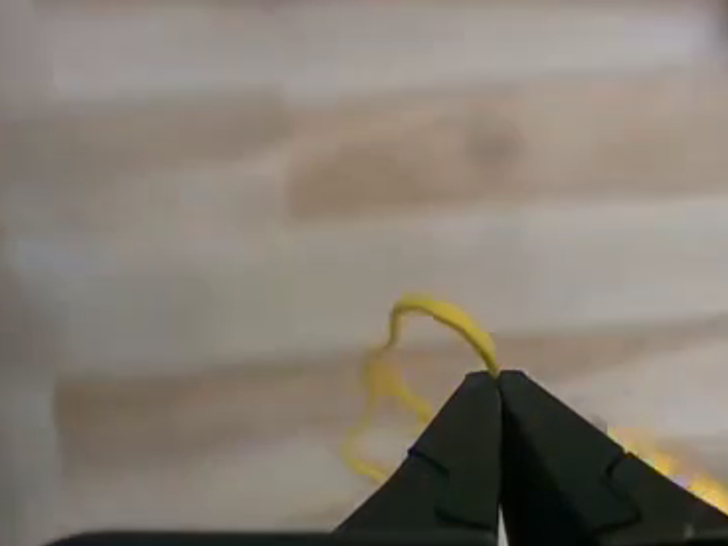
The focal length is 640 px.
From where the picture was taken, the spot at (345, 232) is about 0.210 meters away.
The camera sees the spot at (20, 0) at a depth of 0.199 meters.
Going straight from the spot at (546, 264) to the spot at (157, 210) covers 0.127 meters.
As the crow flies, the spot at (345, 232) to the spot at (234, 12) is 0.074 meters.
